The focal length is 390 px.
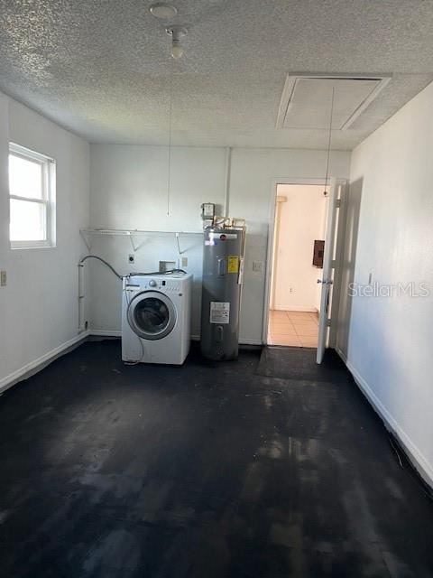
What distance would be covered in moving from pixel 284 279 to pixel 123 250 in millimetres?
3418

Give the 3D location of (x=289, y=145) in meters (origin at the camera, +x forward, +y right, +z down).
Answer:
(4.46, 0.84, -1.65)

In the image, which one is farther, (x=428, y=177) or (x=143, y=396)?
(x=143, y=396)

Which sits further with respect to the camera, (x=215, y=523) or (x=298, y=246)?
(x=298, y=246)

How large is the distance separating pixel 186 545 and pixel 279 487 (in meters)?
0.67

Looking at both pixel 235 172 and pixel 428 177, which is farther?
pixel 235 172

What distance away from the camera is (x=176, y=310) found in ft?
13.2

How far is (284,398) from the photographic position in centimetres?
343

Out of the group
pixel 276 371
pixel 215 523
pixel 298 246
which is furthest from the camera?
pixel 298 246

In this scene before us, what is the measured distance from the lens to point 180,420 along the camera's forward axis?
296 cm

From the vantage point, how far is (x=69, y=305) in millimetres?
4469

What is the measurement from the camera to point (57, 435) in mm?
2656

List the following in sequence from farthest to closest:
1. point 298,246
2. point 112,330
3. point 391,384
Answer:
point 298,246, point 112,330, point 391,384

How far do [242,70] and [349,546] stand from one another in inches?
107

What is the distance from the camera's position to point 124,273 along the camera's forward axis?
4957mm

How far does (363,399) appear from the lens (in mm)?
3430

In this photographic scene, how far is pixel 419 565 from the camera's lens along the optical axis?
169cm

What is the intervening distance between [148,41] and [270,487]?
8.52 feet

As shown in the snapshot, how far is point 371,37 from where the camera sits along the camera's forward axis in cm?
202

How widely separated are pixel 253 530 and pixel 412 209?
7.35ft

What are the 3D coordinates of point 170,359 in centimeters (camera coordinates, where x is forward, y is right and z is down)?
(409, -48, 75)

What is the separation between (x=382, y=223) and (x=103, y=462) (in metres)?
2.84

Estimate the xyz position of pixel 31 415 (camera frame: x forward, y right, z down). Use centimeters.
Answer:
(291, -139, 95)
